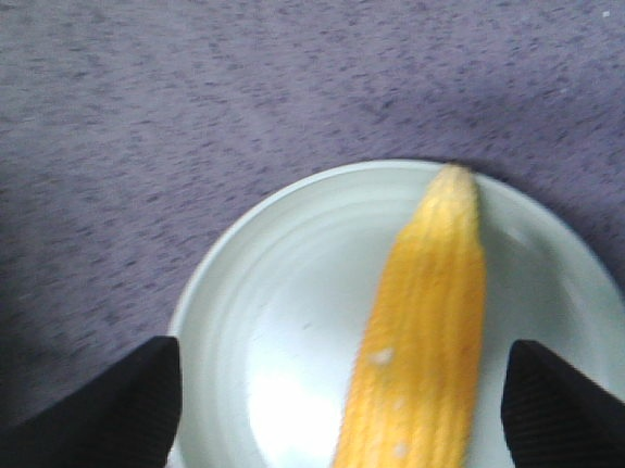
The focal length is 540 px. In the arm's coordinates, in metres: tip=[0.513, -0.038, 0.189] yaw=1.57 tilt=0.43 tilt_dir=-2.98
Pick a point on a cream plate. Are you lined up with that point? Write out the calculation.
Cream plate: pixel (272, 314)
Where the gripper would land: (360, 333)
Error right in the picture ≈ -0.041 m
Error up in the picture ≈ 0.005 m
Picture right, in the arm's axes = (cos(yaw), sin(yaw)) = (cos(1.57), sin(1.57)) = (0.001, 1.000)
Picture up, in the arm's axes = (-sin(yaw), cos(yaw)) = (-1.000, 0.001)
Move = error right × picture right + error up × picture up = -0.041 × (0.001, 1.000) + 0.005 × (-1.000, 0.001) = (-0.005, -0.041) m
Target = tip + move = (0.513, -0.038) + (-0.005, -0.041) = (0.508, -0.079) m
Distance to move = √((-0.005)² + (-0.041)²) = 0.041 m
Lined up (within 0.02 m)? 0.041 ≥ 0.02, so no
